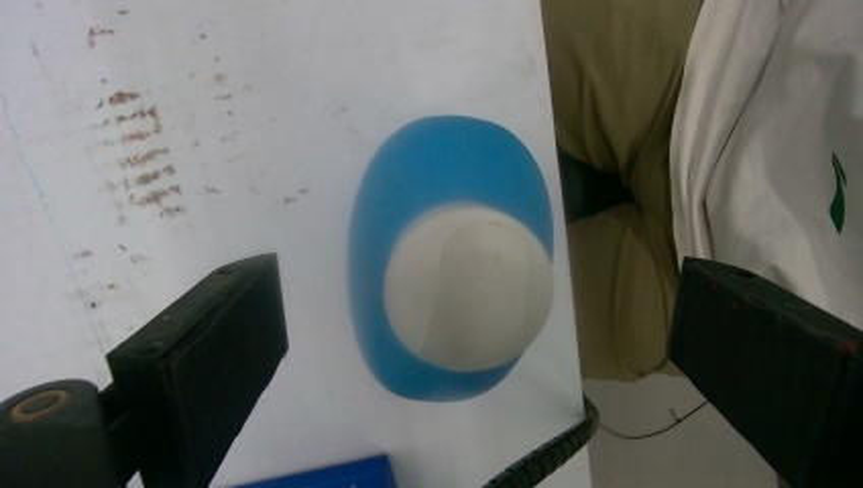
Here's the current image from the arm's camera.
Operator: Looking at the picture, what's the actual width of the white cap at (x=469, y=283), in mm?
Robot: approx. 31 mm
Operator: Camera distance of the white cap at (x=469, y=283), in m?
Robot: approx. 0.075 m
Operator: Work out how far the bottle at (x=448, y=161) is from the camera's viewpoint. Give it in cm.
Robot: approx. 10.1 cm
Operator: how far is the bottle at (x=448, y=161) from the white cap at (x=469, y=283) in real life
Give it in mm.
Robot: approx. 36 mm
